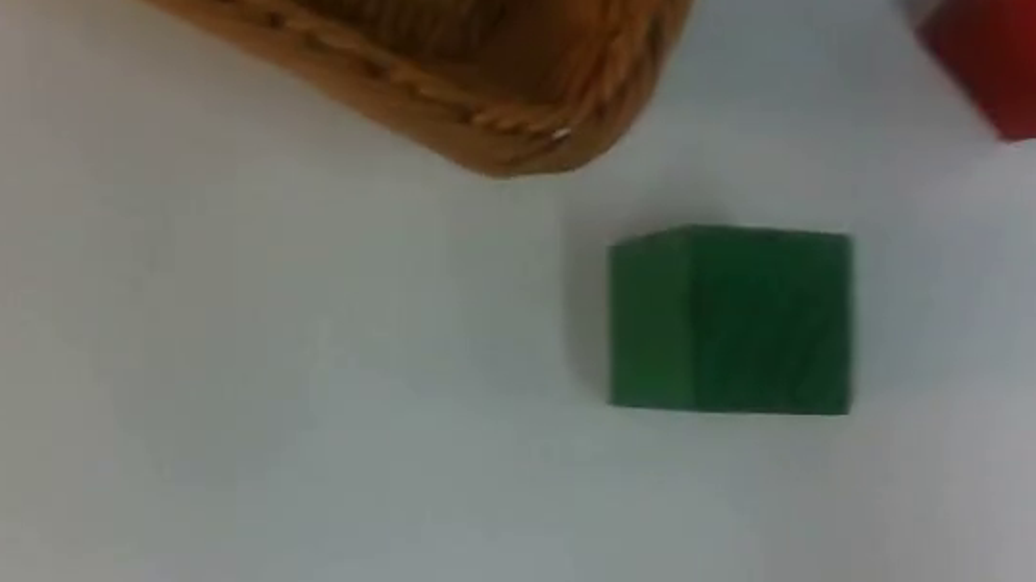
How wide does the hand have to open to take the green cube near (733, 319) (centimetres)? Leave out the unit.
6.7

